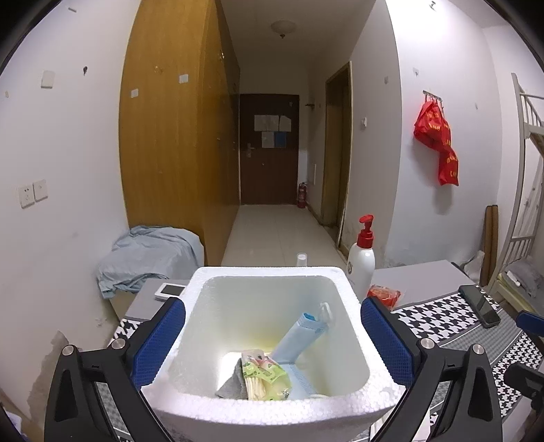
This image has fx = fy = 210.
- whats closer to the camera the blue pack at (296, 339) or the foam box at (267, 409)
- Should be the foam box.
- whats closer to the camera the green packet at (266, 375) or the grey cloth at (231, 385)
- Should be the green packet.
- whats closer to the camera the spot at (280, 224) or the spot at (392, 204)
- Should be the spot at (392, 204).
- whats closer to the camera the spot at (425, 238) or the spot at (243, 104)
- Should be the spot at (425, 238).
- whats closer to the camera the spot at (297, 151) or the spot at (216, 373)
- Should be the spot at (216, 373).
